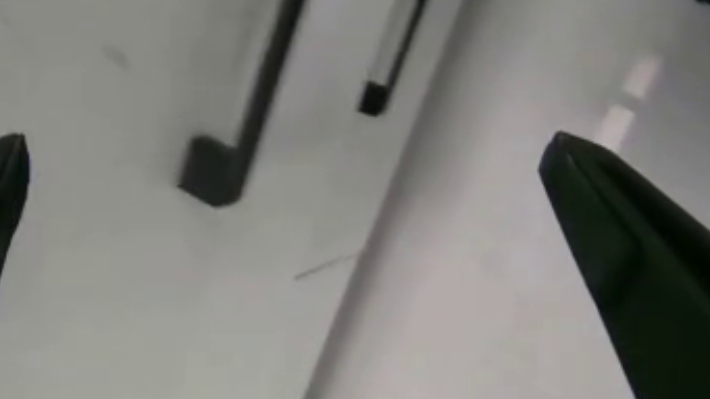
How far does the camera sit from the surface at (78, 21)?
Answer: Maybe 23.5 cm.
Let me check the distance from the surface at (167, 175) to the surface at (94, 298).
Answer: Somewhere around 6.5 cm.
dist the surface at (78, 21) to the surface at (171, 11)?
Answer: Roughly 4.2 cm.
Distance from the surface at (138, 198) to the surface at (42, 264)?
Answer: approx 5.0 cm
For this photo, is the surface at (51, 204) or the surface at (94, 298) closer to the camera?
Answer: Should be the surface at (51, 204).
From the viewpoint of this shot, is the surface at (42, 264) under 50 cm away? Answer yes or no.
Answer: Yes
